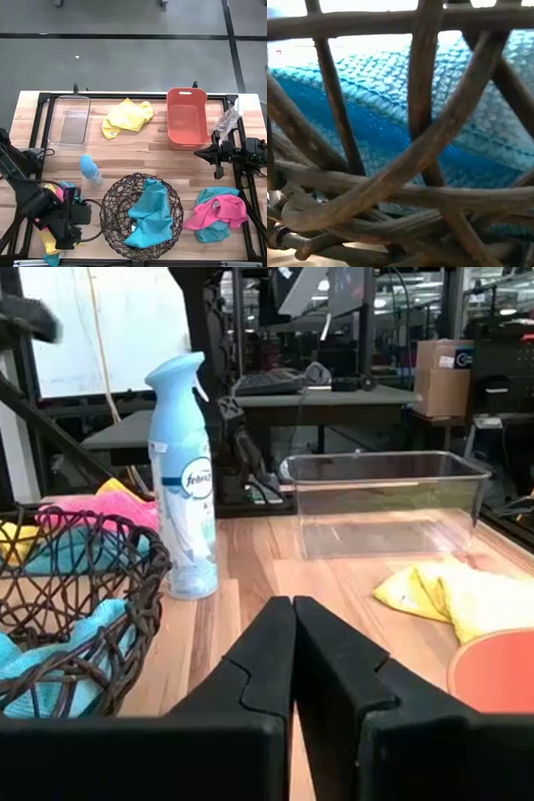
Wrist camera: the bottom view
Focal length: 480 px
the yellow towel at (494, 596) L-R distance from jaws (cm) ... 22.3 to the right
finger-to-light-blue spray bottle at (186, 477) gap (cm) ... 37.3
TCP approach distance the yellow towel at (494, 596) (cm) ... 31.6
